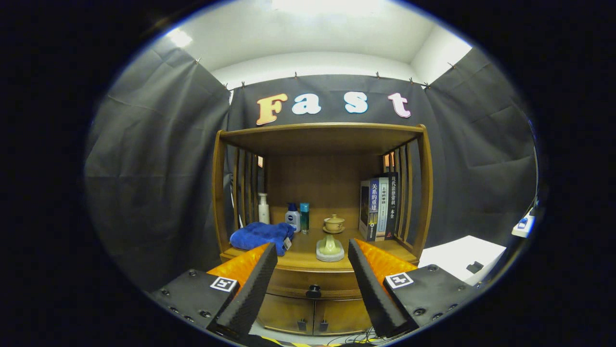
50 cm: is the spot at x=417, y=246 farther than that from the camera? no
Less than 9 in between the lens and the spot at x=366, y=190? no
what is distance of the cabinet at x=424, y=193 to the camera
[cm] roughly 31.8 cm
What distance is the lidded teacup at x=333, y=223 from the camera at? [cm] roughly 59.5 cm
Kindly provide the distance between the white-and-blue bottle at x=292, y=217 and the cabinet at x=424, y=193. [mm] roughly 488 mm
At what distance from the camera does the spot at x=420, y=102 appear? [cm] roughly 99.5 cm
